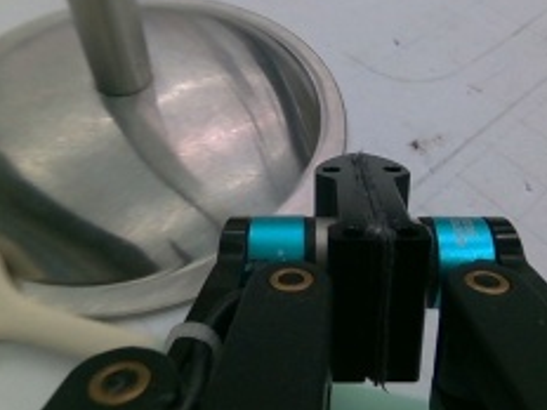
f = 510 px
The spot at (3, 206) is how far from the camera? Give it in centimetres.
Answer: 15.6 cm
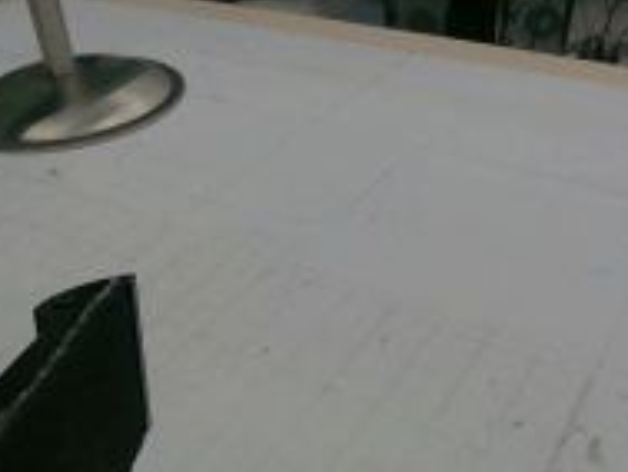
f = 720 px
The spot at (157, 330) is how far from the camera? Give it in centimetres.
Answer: 27.9 cm
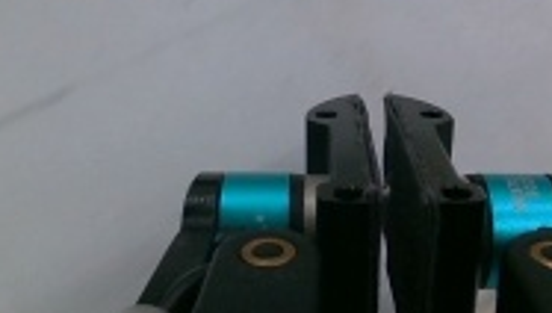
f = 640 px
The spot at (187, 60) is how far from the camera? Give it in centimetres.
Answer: 14.6 cm
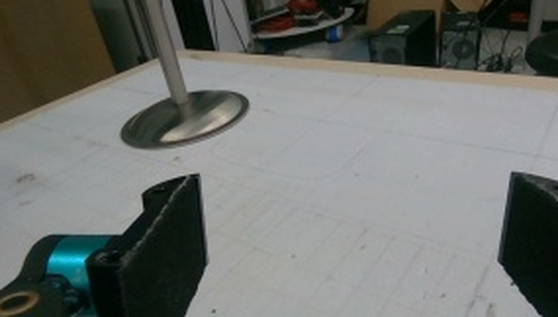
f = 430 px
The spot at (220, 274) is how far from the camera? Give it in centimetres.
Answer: 26.6 cm
